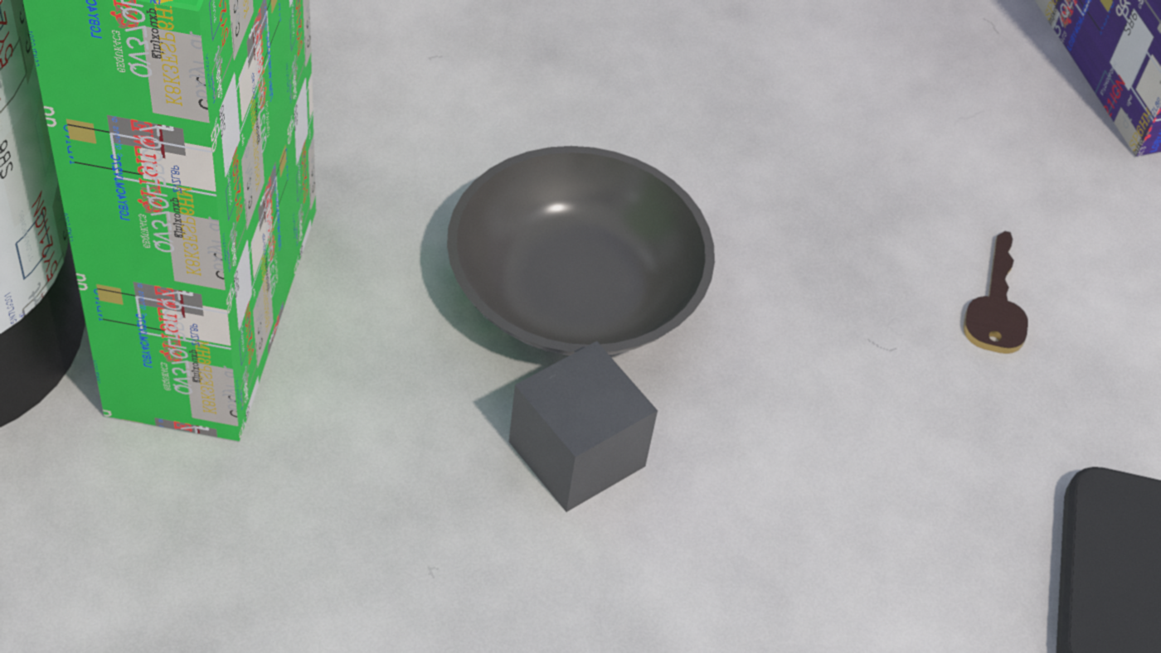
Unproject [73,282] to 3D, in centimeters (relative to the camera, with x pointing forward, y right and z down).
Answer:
(54.0, -14.8, -1.3)

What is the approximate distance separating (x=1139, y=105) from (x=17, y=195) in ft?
1.227

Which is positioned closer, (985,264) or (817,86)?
(985,264)

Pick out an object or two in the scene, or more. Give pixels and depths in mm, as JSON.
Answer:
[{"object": "key", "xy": [997, 307], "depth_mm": 595}]

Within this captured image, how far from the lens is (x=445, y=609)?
514 millimetres

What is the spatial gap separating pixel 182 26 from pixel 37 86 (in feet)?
0.283

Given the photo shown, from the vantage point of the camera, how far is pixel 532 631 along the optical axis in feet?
1.681

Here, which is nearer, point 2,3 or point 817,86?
point 2,3

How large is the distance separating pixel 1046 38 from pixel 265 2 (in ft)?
1.072

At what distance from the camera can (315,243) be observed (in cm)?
58.9

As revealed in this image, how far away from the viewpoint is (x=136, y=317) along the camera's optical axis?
500 mm

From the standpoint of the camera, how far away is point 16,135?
46.9 cm

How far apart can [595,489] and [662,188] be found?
108 millimetres

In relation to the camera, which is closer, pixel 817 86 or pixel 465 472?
pixel 465 472

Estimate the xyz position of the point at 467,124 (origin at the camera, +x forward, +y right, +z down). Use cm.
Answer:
(62.6, -3.8, -6.8)

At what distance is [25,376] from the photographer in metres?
0.529

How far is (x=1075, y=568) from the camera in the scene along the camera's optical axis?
531mm

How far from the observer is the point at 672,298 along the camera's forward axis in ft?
1.888
